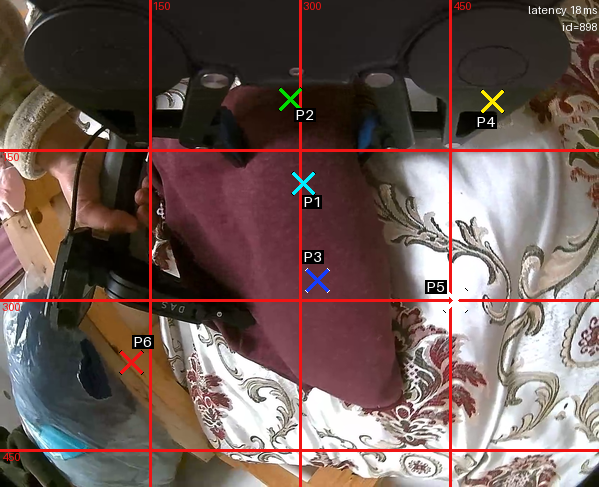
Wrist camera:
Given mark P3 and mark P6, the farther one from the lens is mark P6.
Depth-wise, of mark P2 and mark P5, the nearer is mark P2.
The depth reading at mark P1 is 13.9 cm.
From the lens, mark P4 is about 5.8 cm away.
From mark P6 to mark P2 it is 54.8 cm.
